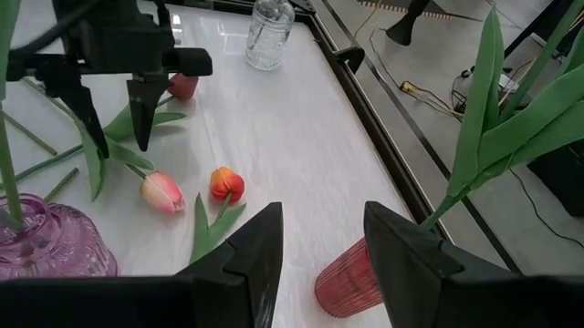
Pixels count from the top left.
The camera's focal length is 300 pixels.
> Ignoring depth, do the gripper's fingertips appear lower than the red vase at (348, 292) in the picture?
No.
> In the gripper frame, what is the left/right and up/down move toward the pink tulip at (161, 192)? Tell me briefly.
Go 14.1 centimetres to the left and 6.8 centimetres down.
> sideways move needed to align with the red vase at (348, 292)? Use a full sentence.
To line the gripper up with the red vase at (348, 292), it needs to move 3.4 centimetres to the right.
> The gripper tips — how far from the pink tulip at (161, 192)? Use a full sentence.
From the end effector fingertips to the pink tulip at (161, 192) it is 22.2 centimetres.
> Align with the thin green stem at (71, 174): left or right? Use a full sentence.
From the hand's current position, the thin green stem at (71, 174) is to the left.
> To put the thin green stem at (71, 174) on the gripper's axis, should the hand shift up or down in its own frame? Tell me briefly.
Move down.
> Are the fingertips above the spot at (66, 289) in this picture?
Yes.
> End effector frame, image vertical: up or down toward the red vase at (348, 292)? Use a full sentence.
In the wrist camera image, pointing straight at the red vase at (348, 292) requires the gripper to move down.
